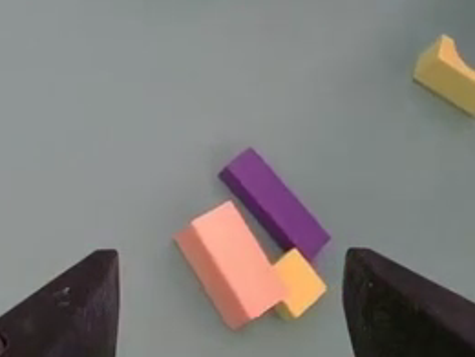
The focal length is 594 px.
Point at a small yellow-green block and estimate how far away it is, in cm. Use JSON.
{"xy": [298, 284], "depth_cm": 33.9}
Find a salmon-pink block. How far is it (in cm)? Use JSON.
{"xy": [223, 261], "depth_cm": 31.5}
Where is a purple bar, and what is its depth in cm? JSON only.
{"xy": [276, 202], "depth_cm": 36.0}
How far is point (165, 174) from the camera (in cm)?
35.5
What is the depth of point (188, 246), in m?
0.329
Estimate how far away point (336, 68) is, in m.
0.437
